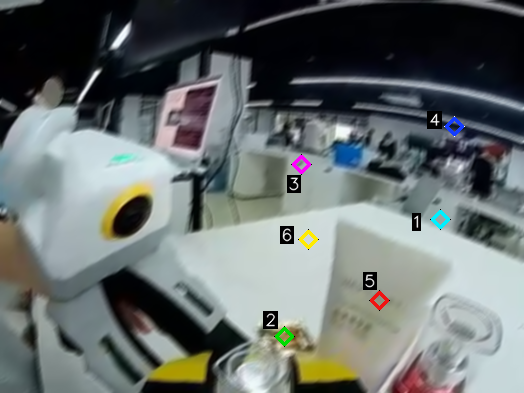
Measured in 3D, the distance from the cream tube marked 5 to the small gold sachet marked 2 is 0.7 feet.
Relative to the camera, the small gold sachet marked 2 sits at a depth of 0.9 feet.
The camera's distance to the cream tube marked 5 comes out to 0.4 feet.
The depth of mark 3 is 9.7 feet.
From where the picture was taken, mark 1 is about 6.0 feet away.
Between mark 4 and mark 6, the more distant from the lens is mark 4.
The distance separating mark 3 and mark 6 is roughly 8.0 feet.
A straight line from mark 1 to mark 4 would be 11.3 feet long.
